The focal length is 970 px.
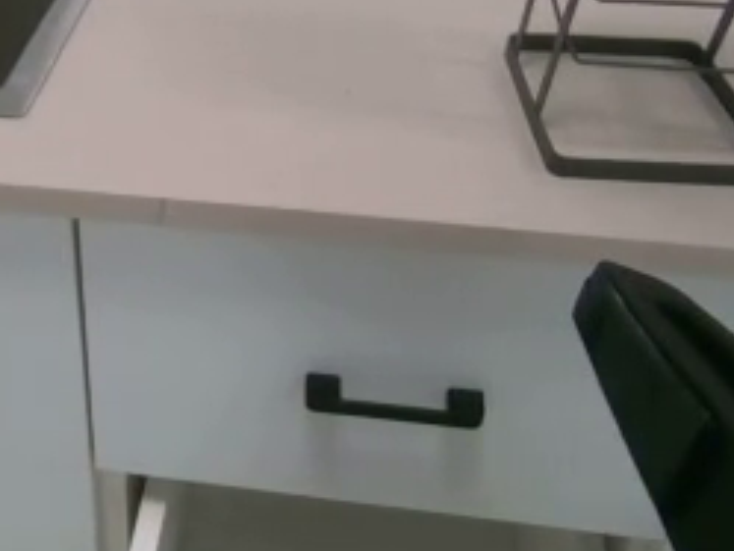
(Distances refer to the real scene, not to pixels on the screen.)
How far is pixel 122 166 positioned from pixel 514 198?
19.8cm

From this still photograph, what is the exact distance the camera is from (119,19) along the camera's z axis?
2.137ft

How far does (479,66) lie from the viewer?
2.095 ft

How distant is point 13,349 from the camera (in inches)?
21.95

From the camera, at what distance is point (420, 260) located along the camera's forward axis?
1.713 feet

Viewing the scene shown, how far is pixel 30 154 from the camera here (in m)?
0.498

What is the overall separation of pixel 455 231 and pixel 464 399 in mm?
124

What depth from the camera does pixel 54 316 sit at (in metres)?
0.541

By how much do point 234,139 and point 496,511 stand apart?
295 millimetres

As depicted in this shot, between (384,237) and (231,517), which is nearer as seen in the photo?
(384,237)

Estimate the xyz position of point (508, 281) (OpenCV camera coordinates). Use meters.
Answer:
(0.069, 0.004, 0.532)

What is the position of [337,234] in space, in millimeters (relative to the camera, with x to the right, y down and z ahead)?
(-16, -20, 491)

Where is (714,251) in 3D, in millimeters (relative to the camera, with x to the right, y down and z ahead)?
(158, -9, 505)

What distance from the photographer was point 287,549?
0.799 m

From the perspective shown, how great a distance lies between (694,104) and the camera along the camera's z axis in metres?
0.614

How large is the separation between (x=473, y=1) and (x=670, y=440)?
63.7 cm

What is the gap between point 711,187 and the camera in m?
0.550

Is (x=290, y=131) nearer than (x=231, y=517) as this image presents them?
Yes

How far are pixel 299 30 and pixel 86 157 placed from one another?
0.210 m

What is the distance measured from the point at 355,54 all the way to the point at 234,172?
0.165 meters
